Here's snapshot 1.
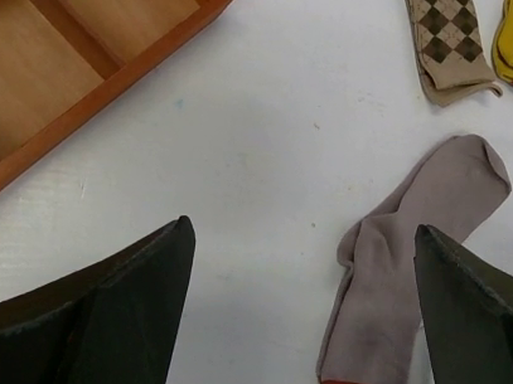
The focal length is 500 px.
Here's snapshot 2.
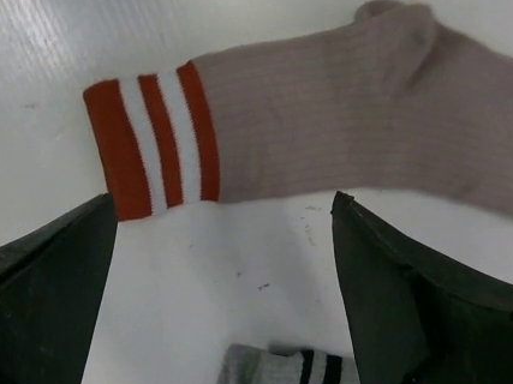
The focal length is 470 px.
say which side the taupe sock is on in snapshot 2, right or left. right
